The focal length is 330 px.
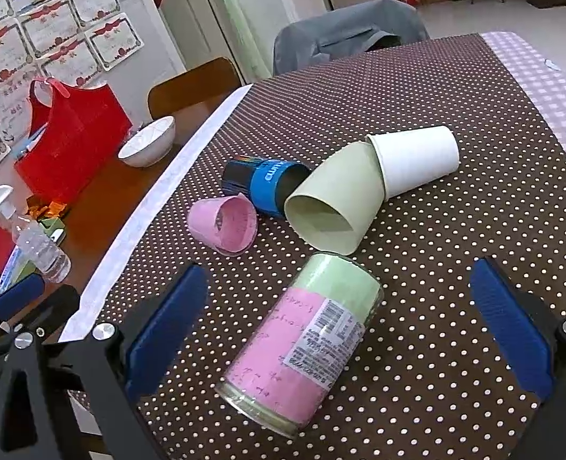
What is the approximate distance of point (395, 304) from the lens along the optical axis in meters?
0.26

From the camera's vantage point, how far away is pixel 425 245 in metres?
0.28

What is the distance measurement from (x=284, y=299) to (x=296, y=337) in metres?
0.03

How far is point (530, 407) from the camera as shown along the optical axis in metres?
0.15

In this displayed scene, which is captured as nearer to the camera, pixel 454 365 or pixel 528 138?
pixel 454 365

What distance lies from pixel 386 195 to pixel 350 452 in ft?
0.78

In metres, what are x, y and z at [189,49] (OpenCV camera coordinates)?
(-0.791, -1.367, 2.254)

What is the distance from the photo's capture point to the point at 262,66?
93.08 inches

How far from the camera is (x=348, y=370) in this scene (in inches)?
9.47

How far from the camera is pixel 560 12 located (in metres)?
1.89

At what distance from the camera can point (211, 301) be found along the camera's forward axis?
0.35m

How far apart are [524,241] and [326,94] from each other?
0.48 m

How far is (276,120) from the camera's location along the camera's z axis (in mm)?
603

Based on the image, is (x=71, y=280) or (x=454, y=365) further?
(x=71, y=280)

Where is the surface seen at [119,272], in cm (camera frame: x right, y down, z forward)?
(-25.7, 7.5, 47.0)

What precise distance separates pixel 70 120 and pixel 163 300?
3.349ft

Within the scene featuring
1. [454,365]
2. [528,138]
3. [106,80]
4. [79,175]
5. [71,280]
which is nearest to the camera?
[454,365]

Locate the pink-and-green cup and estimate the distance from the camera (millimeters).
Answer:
[302,344], 208 millimeters
